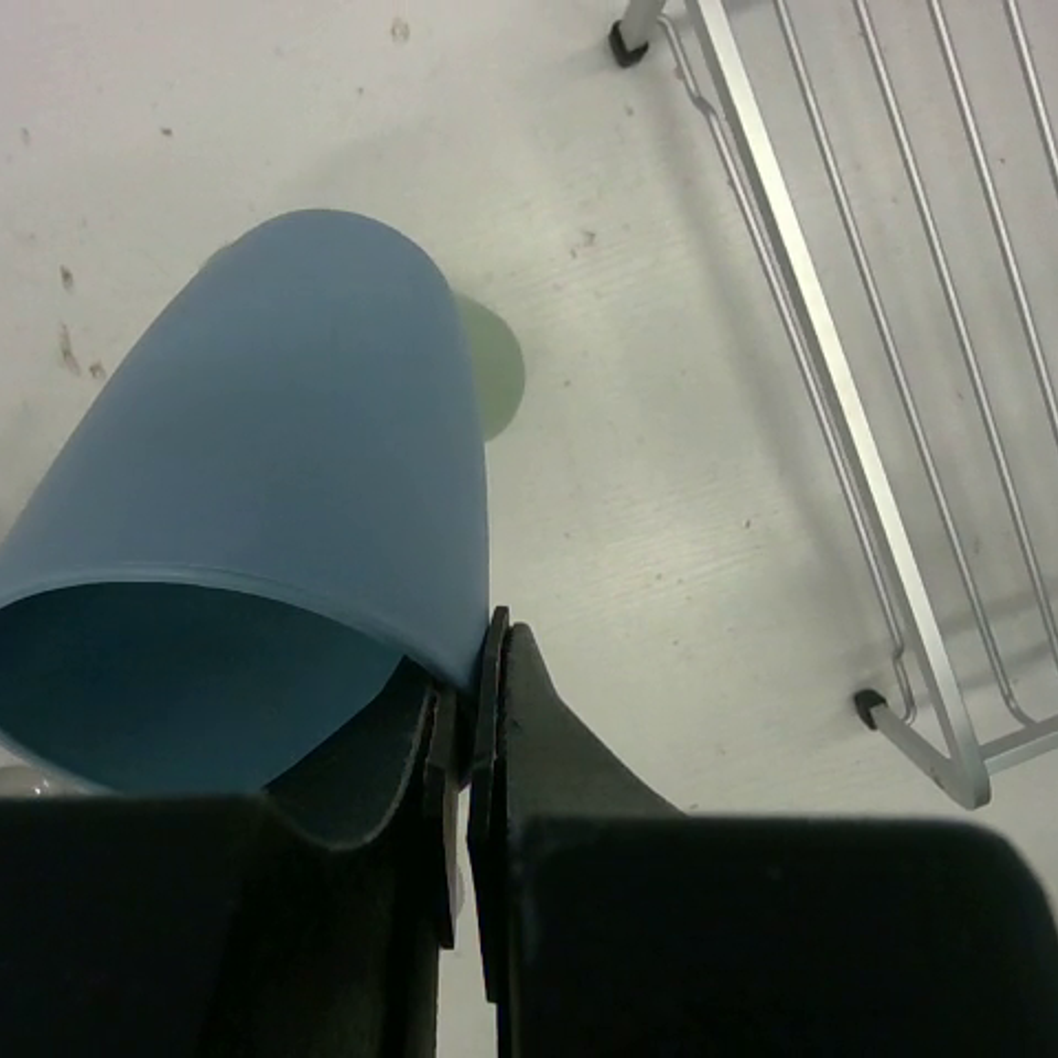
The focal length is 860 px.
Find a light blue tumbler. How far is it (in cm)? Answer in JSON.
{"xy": [254, 530], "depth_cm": 10.7}
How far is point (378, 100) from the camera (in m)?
0.330
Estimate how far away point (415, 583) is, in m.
0.115
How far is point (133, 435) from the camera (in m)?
0.118
